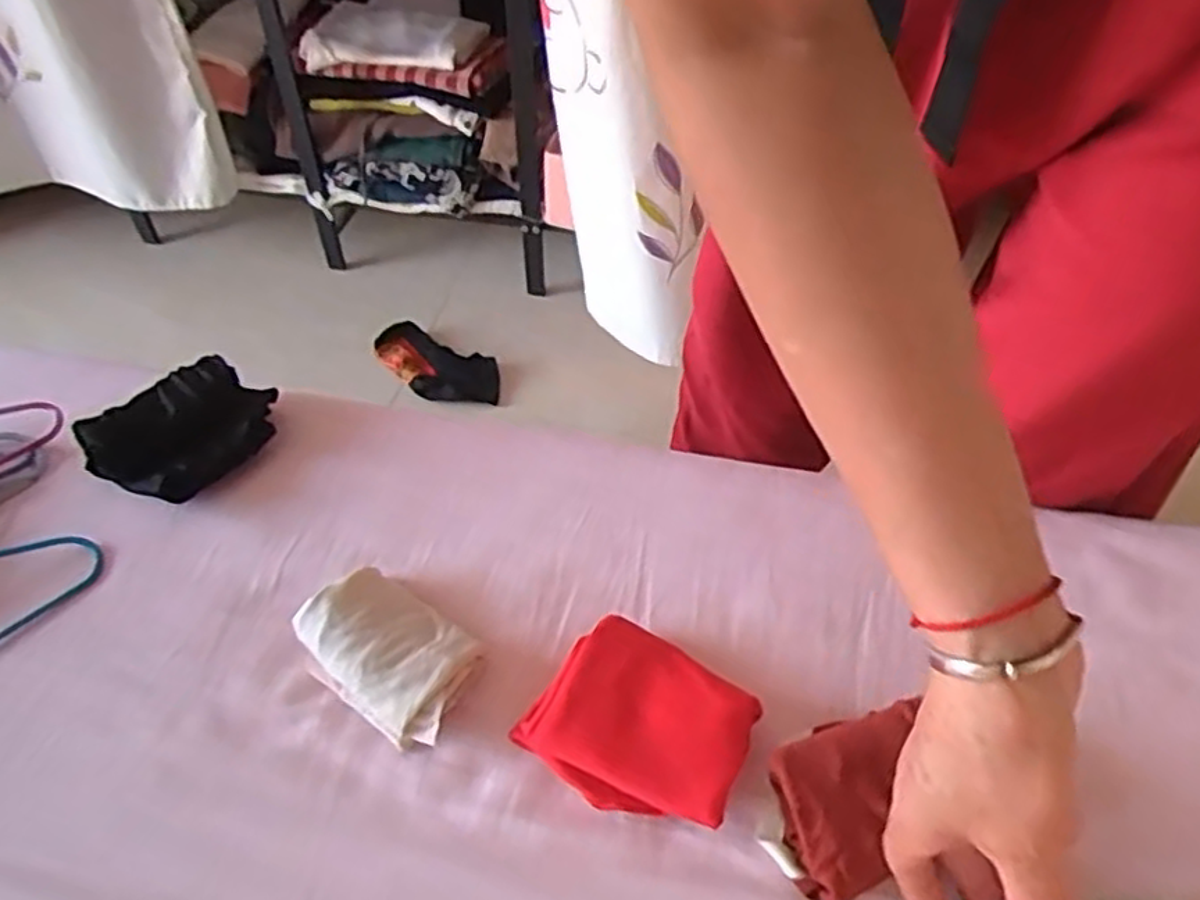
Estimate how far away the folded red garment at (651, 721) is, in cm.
41.3
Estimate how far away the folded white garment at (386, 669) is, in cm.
44.3
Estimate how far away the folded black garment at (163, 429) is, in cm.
54.7
